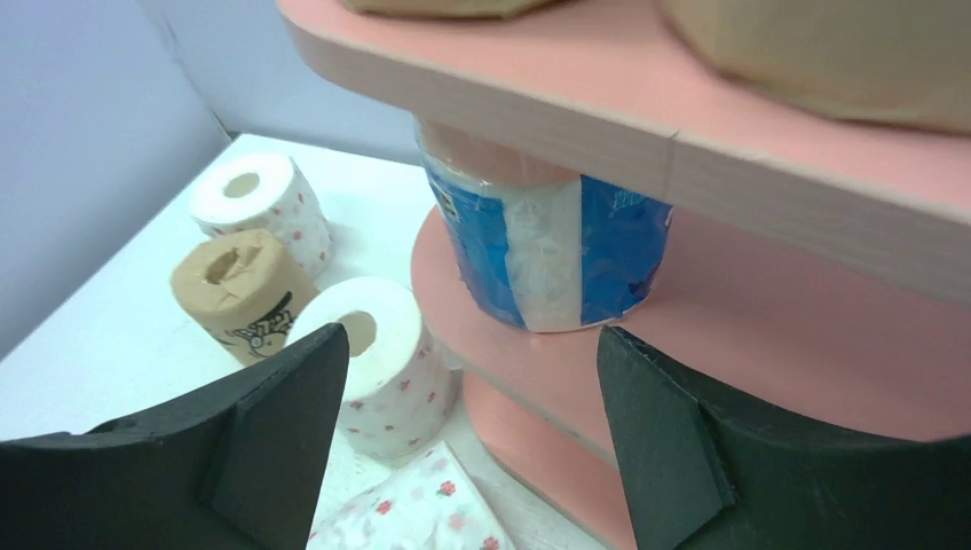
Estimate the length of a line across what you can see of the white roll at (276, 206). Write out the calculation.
Real span ≈ 13.6 cm
Opposite edges: (203, 177), (326, 227)
Apparent span = √((326 - 203)² + (227 - 177)²) = 133 px
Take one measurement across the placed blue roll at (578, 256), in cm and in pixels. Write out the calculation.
Real span ≈ 9.6 cm
Opposite edges: (451, 238), (658, 268)
Apparent span = √((658 - 451)² + (268 - 238)²) = 209 px
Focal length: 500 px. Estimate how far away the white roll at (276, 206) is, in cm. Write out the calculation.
Depth = focal length × real span / apparent span = 500 × 13.6 / 133 = 51.1 cm
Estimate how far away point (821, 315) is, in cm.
23.4
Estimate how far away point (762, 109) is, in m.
0.080
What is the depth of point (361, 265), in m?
0.572
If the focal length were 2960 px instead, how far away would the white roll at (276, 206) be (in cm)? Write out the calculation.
Depth = focal length × real span / apparent span = 2960 × 13.6 / 133 = 302.7 cm
